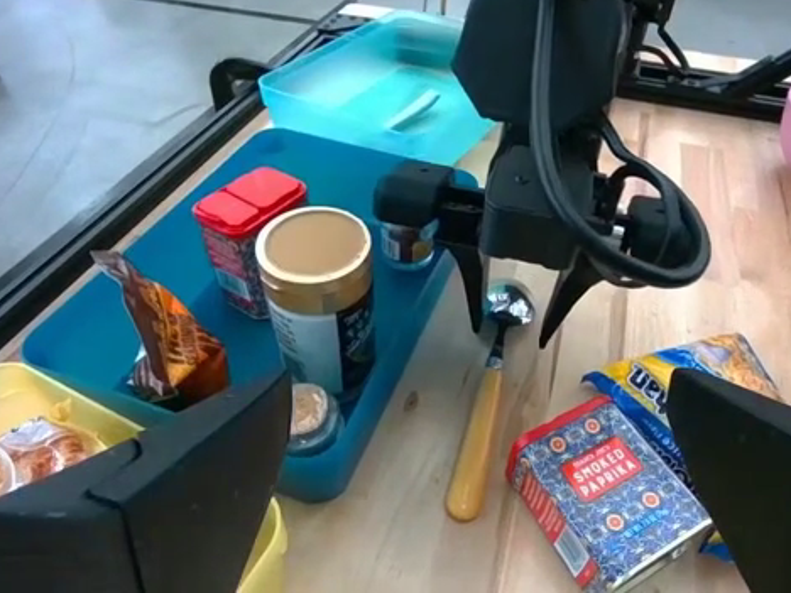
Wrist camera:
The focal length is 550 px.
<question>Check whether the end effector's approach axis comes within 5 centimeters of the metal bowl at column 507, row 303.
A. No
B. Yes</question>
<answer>A</answer>
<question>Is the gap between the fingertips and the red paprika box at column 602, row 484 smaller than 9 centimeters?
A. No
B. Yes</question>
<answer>A</answer>
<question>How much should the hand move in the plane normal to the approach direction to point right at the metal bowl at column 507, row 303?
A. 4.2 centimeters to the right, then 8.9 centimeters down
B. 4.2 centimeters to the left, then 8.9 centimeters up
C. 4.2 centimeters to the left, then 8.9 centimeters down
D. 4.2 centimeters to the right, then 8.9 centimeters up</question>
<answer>A</answer>
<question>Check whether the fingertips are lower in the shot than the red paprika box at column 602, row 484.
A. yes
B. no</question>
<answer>B</answer>
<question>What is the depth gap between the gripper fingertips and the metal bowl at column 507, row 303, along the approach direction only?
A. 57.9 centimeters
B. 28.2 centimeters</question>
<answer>B</answer>
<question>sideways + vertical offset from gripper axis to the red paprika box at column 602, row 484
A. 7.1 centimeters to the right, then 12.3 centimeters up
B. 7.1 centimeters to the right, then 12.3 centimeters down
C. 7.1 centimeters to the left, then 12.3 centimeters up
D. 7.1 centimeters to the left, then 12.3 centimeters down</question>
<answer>B</answer>
